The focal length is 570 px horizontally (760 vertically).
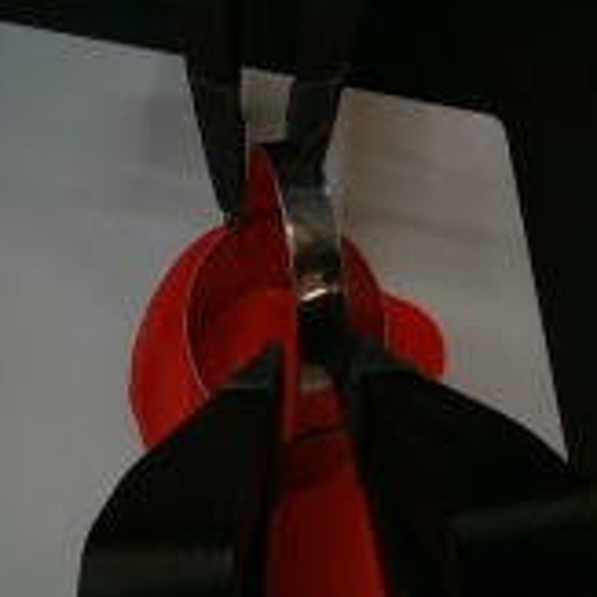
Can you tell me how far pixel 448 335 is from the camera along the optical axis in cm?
19.6

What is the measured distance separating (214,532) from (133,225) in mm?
142

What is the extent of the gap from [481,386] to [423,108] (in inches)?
4.02

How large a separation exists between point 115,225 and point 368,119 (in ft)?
0.355

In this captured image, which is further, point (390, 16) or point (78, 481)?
point (390, 16)

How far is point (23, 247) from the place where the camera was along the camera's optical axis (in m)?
0.191

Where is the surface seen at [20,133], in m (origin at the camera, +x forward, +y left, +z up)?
(0.213, 0.105, 0.047)

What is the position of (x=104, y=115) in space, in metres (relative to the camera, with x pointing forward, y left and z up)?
(0.222, 0.076, 0.054)

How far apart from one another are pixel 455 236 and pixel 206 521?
16.2 cm

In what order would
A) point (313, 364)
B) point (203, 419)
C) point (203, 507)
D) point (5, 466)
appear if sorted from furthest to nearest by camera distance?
point (5, 466)
point (313, 364)
point (203, 419)
point (203, 507)

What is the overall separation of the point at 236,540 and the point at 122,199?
0.151 m

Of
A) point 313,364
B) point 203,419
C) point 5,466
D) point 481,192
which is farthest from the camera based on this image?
point 481,192

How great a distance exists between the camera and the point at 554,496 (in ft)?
0.246

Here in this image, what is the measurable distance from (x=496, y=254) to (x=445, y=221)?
0.021 m

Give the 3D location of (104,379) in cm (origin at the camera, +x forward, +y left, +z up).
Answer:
(17.4, 5.9, -1.8)

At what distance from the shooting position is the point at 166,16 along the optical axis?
25.5 centimetres

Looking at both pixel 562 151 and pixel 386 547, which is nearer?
pixel 386 547

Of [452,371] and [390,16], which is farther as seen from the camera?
[390,16]

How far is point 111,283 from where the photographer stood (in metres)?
0.189

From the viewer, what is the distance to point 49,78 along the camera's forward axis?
0.747 ft

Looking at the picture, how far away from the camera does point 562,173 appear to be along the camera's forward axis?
0.238m

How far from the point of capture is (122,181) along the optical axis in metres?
0.209

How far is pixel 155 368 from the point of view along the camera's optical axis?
6.78 inches
